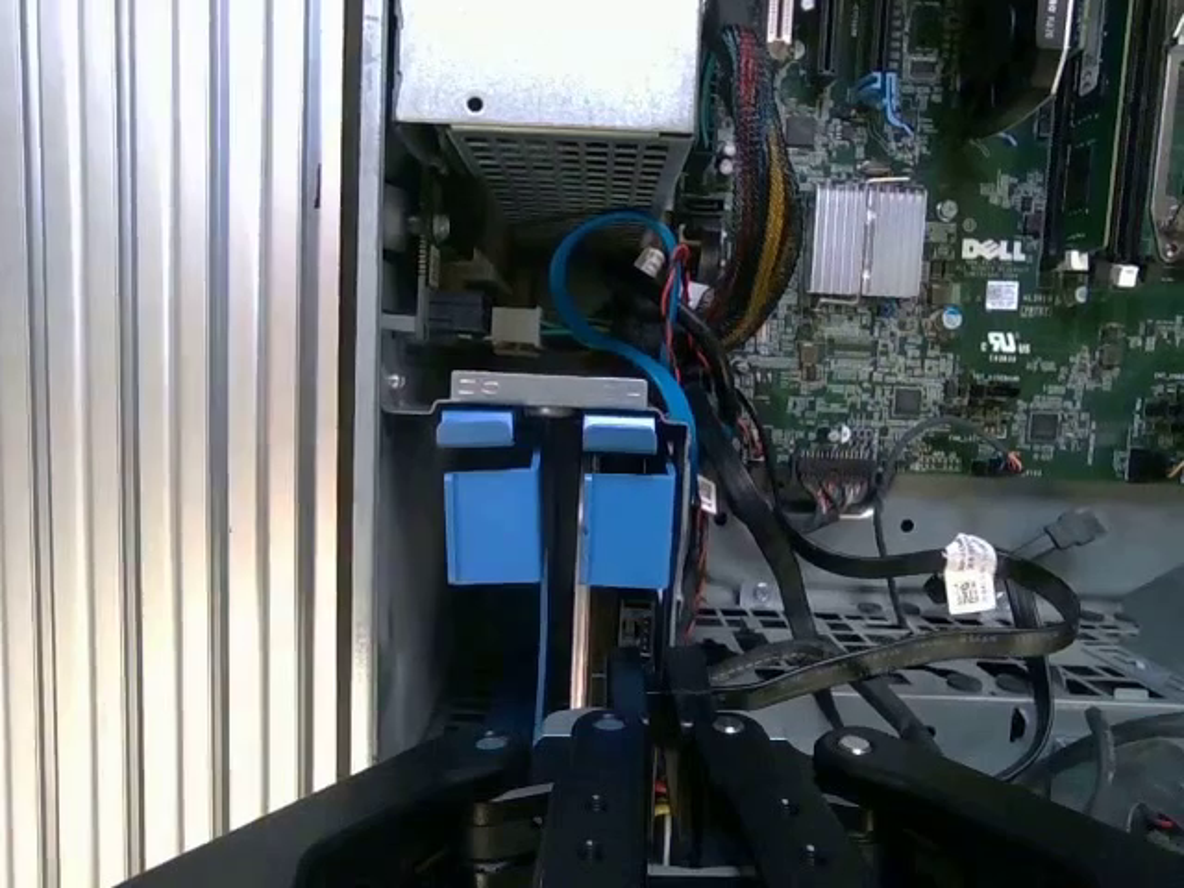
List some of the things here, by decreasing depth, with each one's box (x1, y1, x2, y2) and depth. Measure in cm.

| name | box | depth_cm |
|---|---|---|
| black cable | [875, 416, 1010, 498] | 29.8 |
| green motherboard | [736, 0, 1184, 481] | 29.5 |
| silver heat sink | [808, 183, 927, 298] | 28.4 |
| black cable | [995, 583, 1054, 783] | 23.6 |
| black cooling fan | [960, 0, 1080, 137] | 23.0 |
| multicolored wire bundle | [705, 26, 803, 350] | 21.3 |
| multicolored wire bundle | [660, 244, 690, 377] | 21.3 |
| black cable | [1086, 707, 1117, 820] | 19.0 |
| silver heat sink | [394, 0, 699, 226] | 14.9 |

